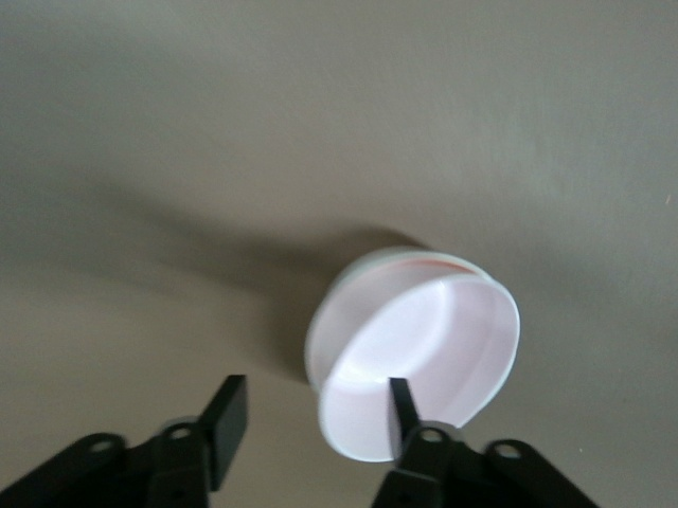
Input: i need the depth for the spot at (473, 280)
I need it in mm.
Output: 213 mm.
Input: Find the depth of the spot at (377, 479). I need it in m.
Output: 0.300 m.
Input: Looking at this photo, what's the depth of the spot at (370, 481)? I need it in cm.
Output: 29.9 cm.
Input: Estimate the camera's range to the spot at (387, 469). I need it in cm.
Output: 30.3 cm.
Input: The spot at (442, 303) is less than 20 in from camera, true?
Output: Yes.
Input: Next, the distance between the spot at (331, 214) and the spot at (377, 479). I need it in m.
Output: 0.201 m.
